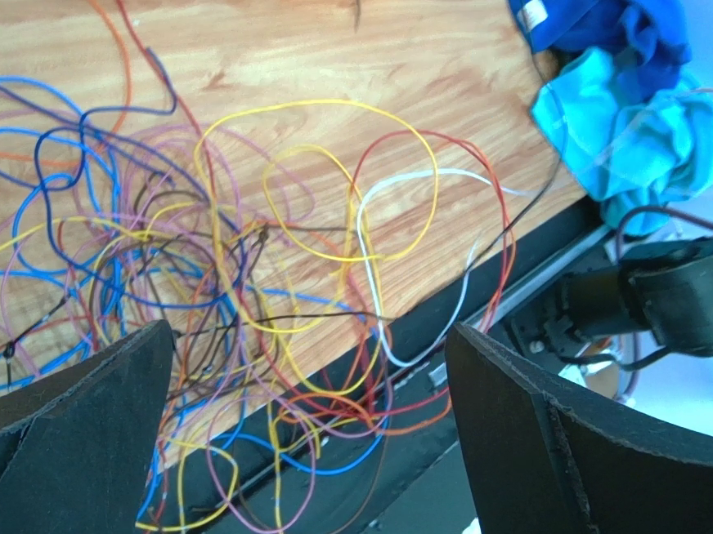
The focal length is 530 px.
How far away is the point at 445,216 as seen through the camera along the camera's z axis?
462mm

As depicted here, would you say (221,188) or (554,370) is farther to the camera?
(554,370)

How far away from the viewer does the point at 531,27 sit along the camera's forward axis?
603 mm

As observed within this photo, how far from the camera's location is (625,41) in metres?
0.59

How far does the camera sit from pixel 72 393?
0.287ft

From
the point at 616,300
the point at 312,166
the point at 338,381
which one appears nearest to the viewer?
the point at 338,381

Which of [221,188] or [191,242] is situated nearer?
[191,242]

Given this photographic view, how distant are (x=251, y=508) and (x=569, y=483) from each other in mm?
258

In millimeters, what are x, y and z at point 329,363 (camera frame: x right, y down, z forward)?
(-19, 65, 355)

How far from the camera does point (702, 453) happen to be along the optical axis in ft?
0.22

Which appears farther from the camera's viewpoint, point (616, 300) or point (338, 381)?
point (616, 300)

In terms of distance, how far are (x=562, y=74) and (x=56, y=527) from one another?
2.115 ft

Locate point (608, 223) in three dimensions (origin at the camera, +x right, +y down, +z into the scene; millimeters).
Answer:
(283, -49, 625)

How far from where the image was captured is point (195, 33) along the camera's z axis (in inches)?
13.78

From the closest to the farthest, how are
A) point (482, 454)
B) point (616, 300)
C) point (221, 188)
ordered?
1. point (482, 454)
2. point (221, 188)
3. point (616, 300)

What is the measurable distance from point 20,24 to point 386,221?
27.0cm

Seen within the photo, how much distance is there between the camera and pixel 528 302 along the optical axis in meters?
0.49

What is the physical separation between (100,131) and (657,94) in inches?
22.34

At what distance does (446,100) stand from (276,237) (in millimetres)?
242

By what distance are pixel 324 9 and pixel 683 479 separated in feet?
1.45

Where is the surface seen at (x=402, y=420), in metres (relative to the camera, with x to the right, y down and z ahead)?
(0.032, 0.109, 0.379)

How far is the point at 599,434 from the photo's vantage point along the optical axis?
0.251 feet

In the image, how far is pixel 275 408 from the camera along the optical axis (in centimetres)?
32.3
